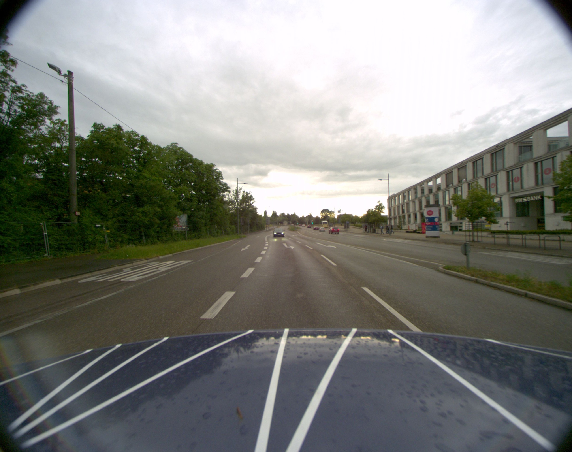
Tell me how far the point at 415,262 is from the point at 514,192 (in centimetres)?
3704

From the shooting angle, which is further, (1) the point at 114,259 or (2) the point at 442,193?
(2) the point at 442,193

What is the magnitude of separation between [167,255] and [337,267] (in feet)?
35.1

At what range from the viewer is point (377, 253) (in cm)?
1221

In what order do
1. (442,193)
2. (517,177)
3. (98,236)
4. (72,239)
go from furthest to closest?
(442,193), (517,177), (98,236), (72,239)

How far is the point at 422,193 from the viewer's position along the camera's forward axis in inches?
2580

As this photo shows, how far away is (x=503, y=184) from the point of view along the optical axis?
108 ft

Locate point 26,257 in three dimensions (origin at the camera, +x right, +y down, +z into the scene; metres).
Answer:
(-13.06, 1.44, 10.07)

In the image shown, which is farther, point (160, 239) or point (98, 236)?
point (160, 239)

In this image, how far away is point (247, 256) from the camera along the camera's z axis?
12061 mm

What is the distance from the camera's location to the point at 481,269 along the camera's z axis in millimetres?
8056

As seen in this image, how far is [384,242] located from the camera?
22.2m

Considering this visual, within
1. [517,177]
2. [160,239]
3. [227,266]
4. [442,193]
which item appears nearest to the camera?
[227,266]

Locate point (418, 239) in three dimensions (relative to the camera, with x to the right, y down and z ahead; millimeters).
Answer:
(15324, 1284, 23446)

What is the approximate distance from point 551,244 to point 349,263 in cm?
1934

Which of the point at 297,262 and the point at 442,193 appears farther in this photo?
the point at 442,193

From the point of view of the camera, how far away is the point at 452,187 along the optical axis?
45.4 meters

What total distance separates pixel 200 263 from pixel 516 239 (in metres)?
28.3

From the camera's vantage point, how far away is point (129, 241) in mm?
16503

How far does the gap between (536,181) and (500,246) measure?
23.9 m

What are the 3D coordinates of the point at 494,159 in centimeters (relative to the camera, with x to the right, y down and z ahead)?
(3570, -1171, 3451)

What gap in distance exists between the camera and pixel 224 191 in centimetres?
3446

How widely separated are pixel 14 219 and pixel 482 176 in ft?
187
